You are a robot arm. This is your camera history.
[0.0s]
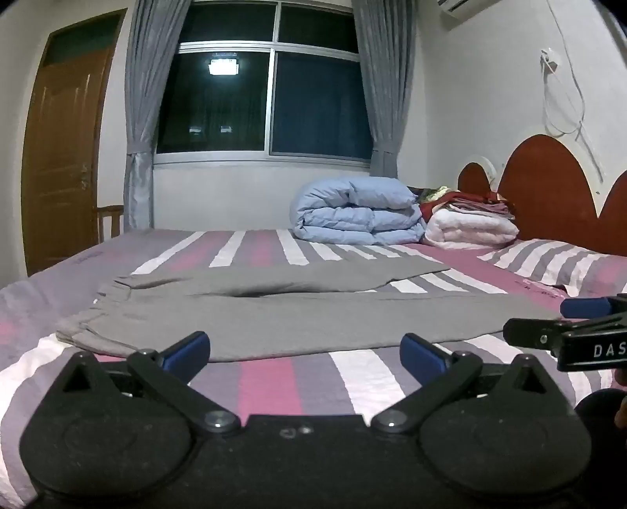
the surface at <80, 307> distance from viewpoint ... 41 cm.
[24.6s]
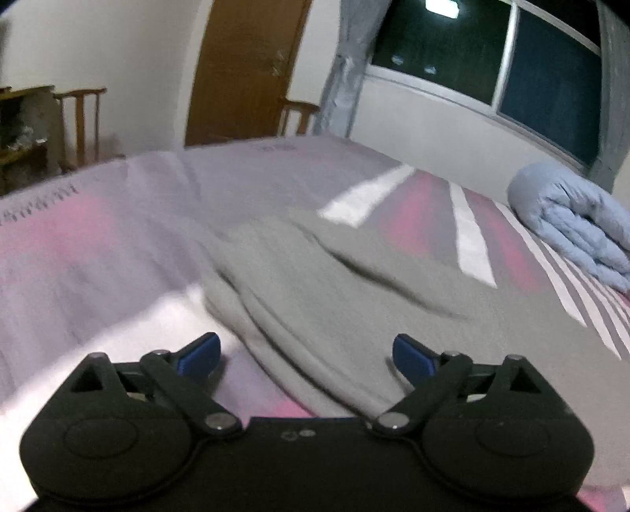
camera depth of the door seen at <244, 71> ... 165 cm.
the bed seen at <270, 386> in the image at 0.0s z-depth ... 26 cm.
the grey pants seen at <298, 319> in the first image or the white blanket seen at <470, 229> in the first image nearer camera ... The grey pants.
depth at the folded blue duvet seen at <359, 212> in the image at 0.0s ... 113 cm.
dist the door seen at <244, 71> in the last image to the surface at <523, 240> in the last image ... 193 cm.
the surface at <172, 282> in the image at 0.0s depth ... 53 cm.
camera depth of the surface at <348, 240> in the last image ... 24 cm.
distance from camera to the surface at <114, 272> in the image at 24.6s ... 19 cm.
